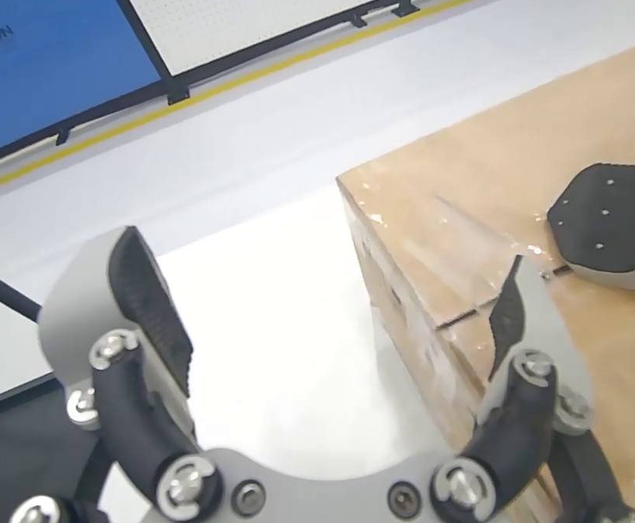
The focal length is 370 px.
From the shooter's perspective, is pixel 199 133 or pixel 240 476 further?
pixel 199 133

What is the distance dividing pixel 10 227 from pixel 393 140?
1.851 m

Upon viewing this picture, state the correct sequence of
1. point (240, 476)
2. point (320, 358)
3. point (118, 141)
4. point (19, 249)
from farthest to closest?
point (118, 141) > point (19, 249) > point (320, 358) > point (240, 476)

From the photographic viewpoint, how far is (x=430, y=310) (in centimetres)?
16.2

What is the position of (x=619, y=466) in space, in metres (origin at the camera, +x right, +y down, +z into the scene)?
(0.099, 0.068, 0.117)

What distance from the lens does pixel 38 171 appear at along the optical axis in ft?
6.679

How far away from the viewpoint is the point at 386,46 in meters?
1.958

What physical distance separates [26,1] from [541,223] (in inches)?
92.06

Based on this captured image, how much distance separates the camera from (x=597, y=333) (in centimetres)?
14.0

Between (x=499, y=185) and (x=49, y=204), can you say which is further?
(x=49, y=204)

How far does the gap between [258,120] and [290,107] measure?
0.176 meters

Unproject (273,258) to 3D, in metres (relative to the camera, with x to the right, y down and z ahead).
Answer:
(-0.048, -0.003, 0.418)

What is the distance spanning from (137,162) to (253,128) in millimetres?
621

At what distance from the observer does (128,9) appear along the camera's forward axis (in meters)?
1.765

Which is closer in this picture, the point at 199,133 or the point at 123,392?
the point at 123,392

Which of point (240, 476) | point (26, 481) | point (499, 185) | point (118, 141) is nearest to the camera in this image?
point (240, 476)

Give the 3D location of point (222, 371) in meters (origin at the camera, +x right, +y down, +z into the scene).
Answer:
(-0.087, 0.102, 0.348)

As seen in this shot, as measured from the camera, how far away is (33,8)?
5.273ft

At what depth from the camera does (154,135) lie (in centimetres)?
197.9

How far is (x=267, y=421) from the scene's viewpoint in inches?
12.20

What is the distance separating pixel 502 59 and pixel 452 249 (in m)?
1.905

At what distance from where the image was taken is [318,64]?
201.4 centimetres

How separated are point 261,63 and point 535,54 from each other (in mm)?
1504
